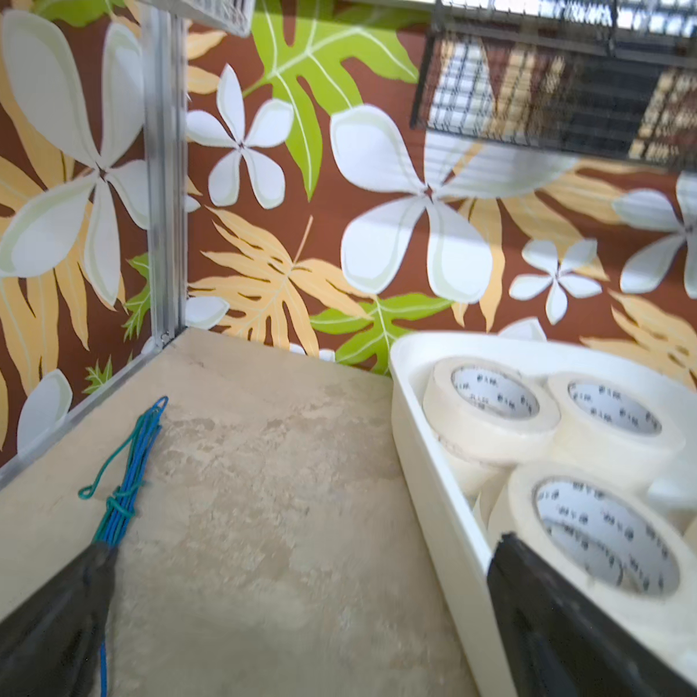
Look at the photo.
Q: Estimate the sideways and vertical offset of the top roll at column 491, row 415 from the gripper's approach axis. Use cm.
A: right by 14.7 cm and down by 10.4 cm
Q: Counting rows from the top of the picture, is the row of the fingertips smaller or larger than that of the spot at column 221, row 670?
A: smaller
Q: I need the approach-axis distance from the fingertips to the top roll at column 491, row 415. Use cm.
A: around 19.5 cm
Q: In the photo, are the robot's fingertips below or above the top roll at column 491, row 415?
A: below
